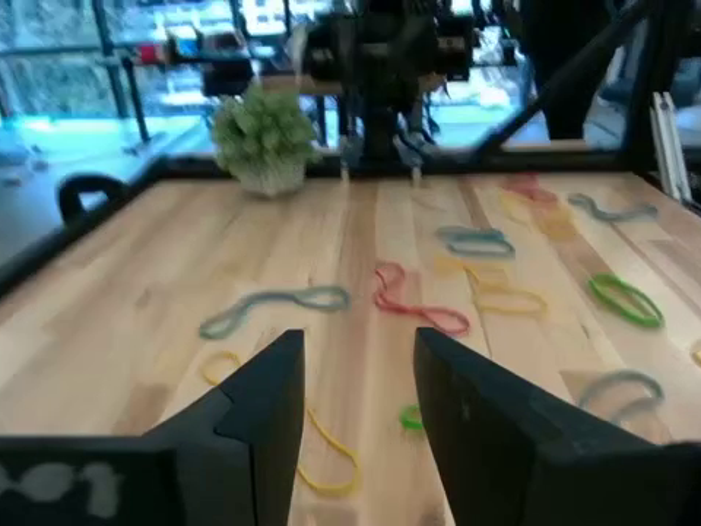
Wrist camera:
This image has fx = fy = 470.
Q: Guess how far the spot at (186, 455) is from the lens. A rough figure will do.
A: 3 centimeters
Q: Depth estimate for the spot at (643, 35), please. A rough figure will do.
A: 64 centimeters
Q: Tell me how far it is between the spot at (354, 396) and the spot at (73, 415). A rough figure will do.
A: 19 centimeters
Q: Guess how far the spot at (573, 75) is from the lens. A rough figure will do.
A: 65 centimeters
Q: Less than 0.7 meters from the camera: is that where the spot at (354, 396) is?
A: yes
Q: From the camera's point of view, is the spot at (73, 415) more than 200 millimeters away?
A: yes
